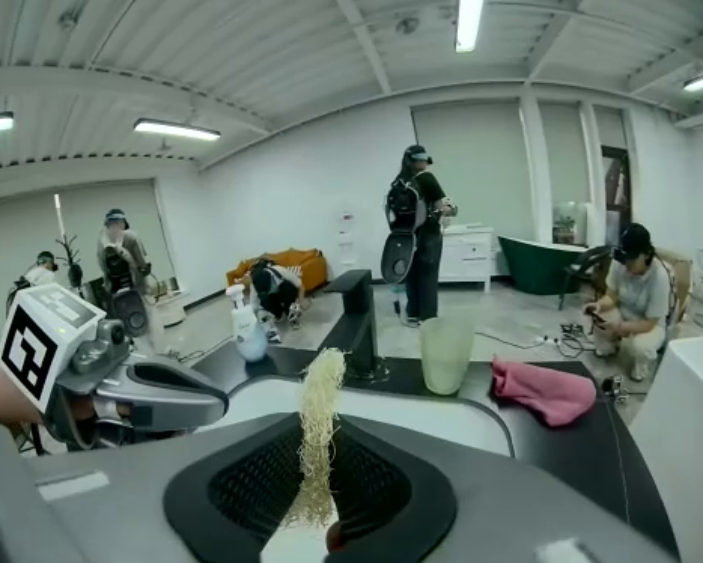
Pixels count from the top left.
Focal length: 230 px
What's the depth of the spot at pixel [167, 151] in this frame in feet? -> It's roughly 9.6 feet from the lens.
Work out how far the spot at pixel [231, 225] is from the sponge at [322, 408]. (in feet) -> My estimate is 15.6 feet.
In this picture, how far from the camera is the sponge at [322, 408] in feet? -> 0.3 feet, roughly.
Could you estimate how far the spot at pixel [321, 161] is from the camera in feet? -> Estimated at 10.9 feet.
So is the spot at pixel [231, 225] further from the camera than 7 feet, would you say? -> yes
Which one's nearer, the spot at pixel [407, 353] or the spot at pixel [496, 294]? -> The spot at pixel [407, 353].
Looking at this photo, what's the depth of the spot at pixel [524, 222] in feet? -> Looks like 9.3 feet.
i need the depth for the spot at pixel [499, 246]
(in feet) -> Its depth is about 9.3 feet.
